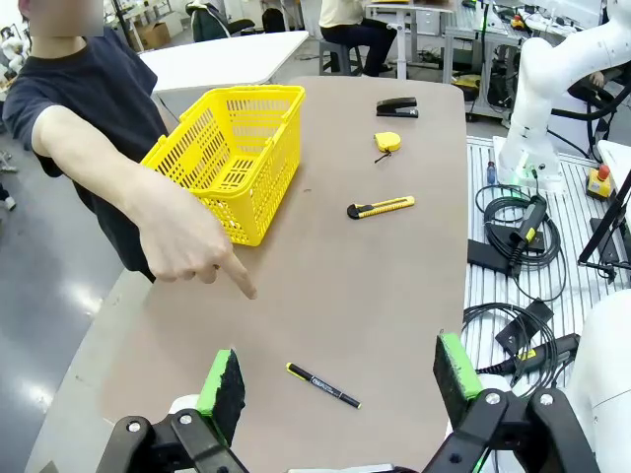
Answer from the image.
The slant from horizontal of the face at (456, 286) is 0°.
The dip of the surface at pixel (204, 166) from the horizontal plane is 85°.
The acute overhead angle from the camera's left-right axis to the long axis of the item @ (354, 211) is 13°.
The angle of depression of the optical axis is 50°.
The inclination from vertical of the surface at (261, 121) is 5°.
